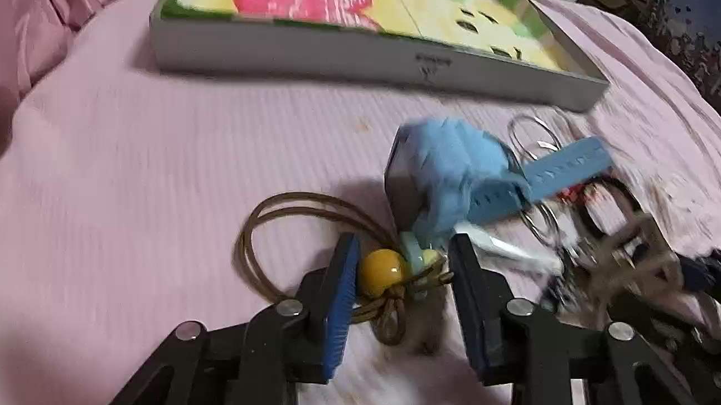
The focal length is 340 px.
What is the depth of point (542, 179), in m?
0.17
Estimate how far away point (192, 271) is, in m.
0.09
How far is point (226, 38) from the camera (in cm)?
15.2
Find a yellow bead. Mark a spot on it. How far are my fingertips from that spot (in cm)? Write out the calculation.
Where the fingertips would meet: pixel (402, 245), depth ≈ 13.1 cm
Yellow bead: pixel (382, 269), depth ≈ 10.7 cm
Ahead = object depth - fingertip depth = 10.7 - 13.1 = -2.4 cm
Right of the fingertips ≈ -0.6 cm
Down from the fingertips ≈ 0.2 cm
Distance = sqrt(ahead^2 + right^2 + down^2) = sqrt((-2.4)^2 + (-0.6)^2 + 0.2^2) = 2.5 cm
